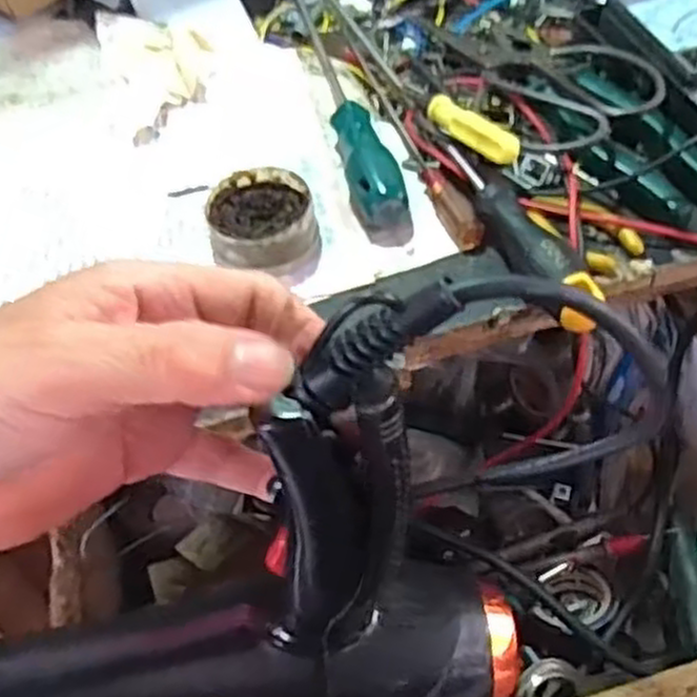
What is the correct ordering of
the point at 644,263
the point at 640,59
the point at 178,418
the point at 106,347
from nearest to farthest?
the point at 106,347 → the point at 178,418 → the point at 644,263 → the point at 640,59

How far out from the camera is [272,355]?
232 mm

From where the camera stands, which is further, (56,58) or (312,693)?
(56,58)

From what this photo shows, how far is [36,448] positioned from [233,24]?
0.40 m

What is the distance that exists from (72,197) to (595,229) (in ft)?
0.96

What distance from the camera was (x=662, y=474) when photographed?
1.555 feet

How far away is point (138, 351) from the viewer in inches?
8.66

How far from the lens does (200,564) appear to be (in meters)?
0.49

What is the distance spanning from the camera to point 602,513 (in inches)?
19.51

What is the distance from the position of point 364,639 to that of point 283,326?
0.457 ft

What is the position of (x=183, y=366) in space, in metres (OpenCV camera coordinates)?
(-0.044, 0.005, 0.221)

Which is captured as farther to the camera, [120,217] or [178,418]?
[120,217]

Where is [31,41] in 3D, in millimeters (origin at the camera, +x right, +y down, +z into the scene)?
(-218, -212, 571)

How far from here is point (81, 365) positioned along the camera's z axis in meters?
0.22

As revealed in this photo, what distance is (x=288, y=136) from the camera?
0.49m

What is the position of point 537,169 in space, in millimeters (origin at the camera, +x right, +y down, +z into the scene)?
(106, -100, 446)

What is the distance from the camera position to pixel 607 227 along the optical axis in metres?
0.41

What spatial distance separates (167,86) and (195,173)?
7.4 cm

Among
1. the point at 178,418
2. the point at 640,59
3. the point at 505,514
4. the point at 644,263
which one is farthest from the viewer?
the point at 505,514

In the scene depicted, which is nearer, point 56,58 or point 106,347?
point 106,347

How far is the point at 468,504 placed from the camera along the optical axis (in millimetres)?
522

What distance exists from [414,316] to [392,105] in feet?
0.98

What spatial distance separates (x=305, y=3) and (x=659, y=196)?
30.1 cm
